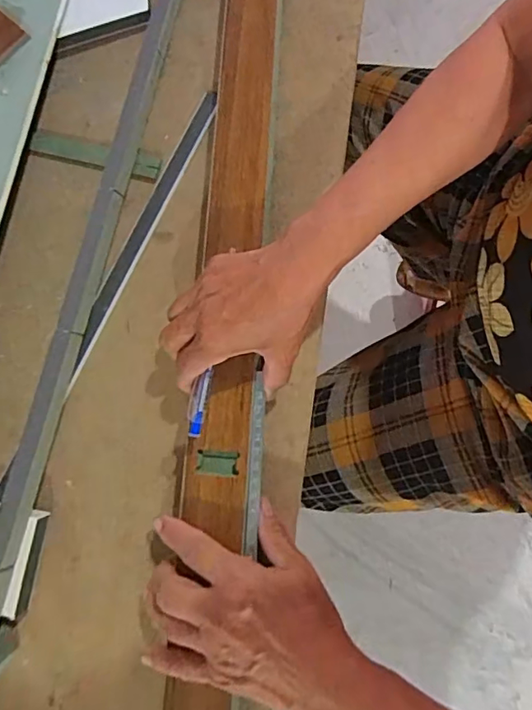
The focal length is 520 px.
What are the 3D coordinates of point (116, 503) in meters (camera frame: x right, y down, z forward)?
(-0.115, 0.107, 0.466)

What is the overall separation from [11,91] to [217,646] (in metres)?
0.472

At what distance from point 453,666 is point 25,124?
3.179 ft

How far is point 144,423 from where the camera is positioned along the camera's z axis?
465mm

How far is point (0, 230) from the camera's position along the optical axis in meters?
0.468

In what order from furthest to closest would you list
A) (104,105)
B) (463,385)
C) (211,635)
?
(104,105) → (463,385) → (211,635)

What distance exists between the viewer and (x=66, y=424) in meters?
0.471

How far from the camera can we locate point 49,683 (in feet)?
1.527

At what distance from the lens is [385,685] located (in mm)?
338

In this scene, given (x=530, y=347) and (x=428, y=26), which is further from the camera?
(x=428, y=26)

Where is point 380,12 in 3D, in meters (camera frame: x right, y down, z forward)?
(0.248, -0.741, 0.970)

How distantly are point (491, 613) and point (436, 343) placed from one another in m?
0.658

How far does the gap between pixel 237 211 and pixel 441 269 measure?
0.364 metres

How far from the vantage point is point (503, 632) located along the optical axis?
91.0 cm

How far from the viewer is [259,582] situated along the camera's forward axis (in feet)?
1.230

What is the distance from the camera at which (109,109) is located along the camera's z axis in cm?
47.7

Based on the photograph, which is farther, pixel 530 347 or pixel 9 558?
pixel 9 558

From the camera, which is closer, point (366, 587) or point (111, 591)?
point (111, 591)

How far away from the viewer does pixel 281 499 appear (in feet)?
1.413

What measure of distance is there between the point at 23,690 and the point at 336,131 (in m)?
0.506

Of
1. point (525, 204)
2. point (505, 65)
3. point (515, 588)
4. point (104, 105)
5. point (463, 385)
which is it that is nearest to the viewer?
point (505, 65)

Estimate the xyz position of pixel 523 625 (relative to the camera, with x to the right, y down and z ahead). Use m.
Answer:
(0.423, 0.412, 0.907)

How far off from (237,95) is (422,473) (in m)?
0.357
